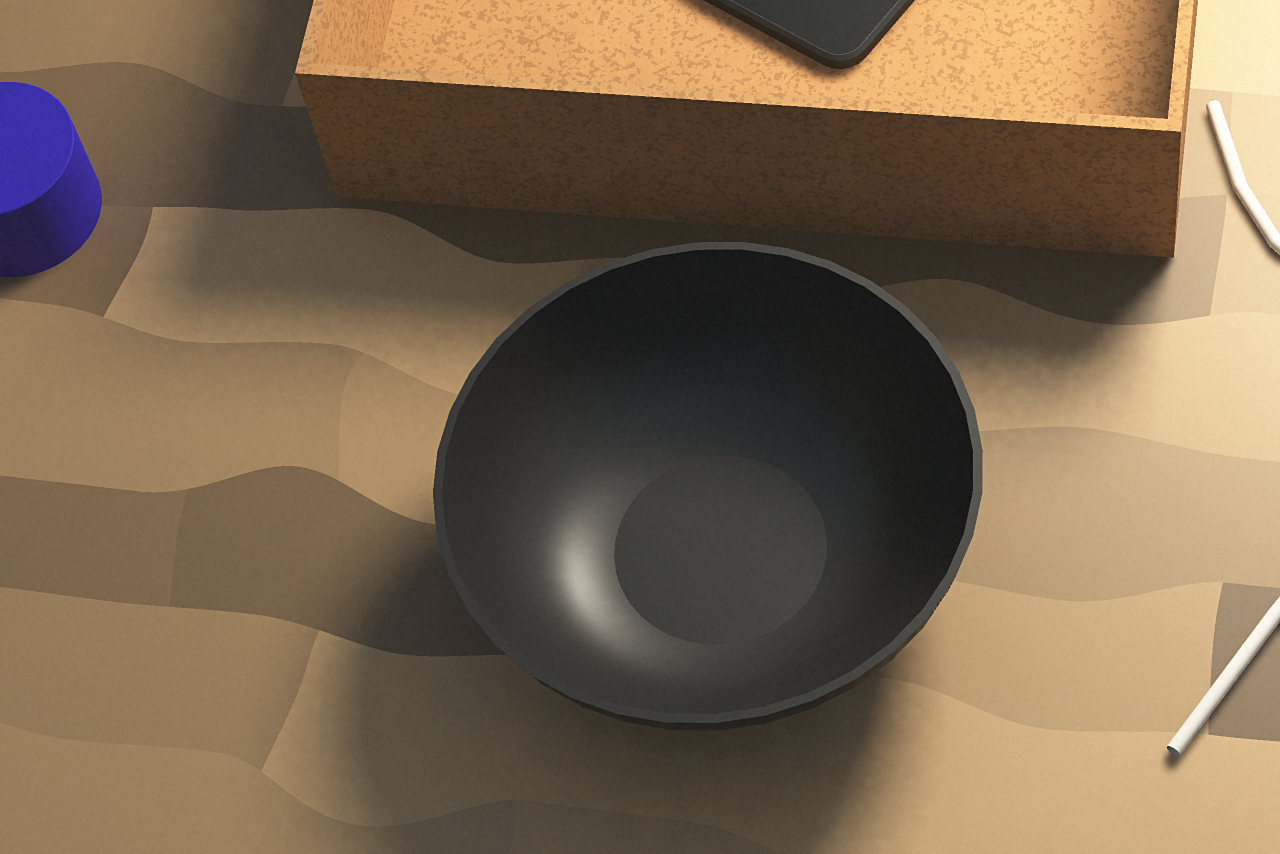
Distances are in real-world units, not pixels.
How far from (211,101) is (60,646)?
0.742 ft

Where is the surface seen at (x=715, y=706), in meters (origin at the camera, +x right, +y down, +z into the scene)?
(0.024, 0.089, 1.030)

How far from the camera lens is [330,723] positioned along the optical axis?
1.063 meters

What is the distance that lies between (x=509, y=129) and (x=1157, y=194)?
8.74 inches

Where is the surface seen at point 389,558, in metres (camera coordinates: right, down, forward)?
(-0.085, 0.044, 1.092)

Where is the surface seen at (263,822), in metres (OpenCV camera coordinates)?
(-0.122, 0.128, 1.048)

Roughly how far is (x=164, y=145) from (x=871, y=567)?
320 mm

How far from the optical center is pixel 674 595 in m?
1.069

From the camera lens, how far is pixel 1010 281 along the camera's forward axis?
3.676 feet

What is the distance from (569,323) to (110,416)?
0.173 metres

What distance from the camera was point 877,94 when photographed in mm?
1163

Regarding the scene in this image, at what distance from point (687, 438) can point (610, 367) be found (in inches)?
1.41

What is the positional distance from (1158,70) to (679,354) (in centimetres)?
20.9

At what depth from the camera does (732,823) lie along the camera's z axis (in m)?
1.030

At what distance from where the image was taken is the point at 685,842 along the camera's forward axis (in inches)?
40.48

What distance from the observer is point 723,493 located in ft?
3.563

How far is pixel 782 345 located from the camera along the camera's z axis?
109.0cm

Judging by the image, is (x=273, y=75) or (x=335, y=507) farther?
(x=273, y=75)

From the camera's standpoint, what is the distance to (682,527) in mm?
1081
